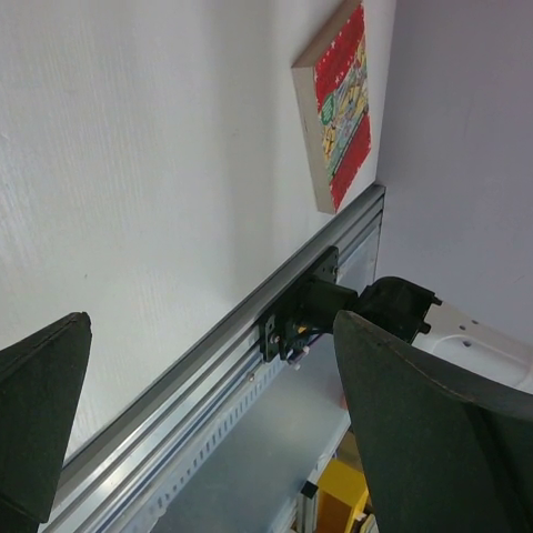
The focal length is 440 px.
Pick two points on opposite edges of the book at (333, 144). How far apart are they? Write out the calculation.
Actual size: about 21.1 cm
Opposite edges: (327, 22), (337, 211)
Size in the image = sqrt((337 - 327)^2 + (211 - 22)^2) = 189 px
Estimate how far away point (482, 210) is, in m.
0.674
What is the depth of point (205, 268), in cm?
38.4
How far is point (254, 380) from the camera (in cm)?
52.5
